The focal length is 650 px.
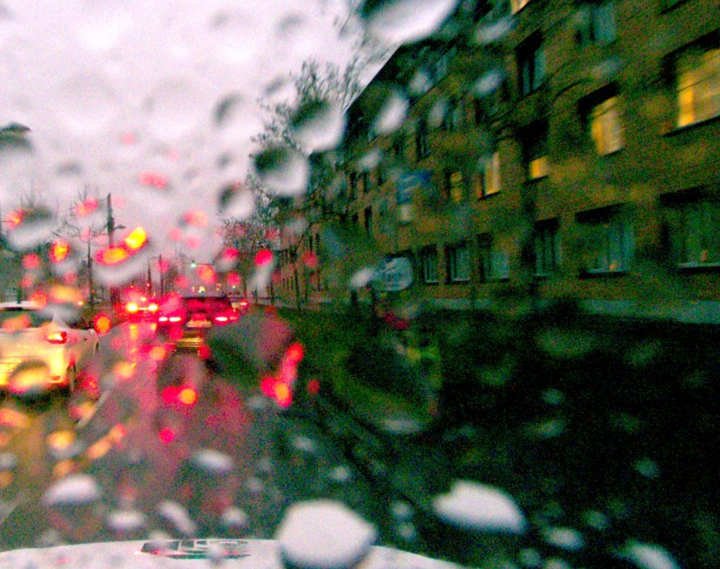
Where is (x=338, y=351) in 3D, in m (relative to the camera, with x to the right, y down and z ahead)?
(-0.61, 1.46, 14.84)

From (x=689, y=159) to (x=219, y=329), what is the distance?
512 inches

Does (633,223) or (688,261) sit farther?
(633,223)

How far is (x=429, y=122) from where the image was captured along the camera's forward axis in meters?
9.26

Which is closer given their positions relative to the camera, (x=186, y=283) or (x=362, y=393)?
(x=362, y=393)

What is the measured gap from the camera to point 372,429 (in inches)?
277

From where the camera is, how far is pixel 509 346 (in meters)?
14.5

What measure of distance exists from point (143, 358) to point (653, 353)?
29.8ft

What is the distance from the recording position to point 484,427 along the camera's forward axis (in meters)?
7.38

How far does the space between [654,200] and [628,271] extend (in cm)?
233

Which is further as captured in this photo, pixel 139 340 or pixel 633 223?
pixel 633 223

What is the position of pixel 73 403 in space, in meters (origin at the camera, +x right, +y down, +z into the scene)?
(-3.97, 1.65, 8.40)

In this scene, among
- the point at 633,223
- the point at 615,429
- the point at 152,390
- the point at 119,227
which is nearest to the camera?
the point at 615,429

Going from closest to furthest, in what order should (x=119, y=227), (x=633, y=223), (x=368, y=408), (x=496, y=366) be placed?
1. (x=368, y=408)
2. (x=496, y=366)
3. (x=633, y=223)
4. (x=119, y=227)

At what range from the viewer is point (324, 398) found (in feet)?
29.1

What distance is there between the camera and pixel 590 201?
23.1m

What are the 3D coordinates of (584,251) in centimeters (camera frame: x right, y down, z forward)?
(678, -105, 2383)

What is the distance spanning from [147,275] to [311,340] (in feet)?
21.1

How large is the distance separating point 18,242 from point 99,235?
5.71 meters

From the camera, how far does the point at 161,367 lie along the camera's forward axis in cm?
1239

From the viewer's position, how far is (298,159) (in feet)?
89.9

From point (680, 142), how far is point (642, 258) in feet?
10.6

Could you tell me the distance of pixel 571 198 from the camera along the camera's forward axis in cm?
2411
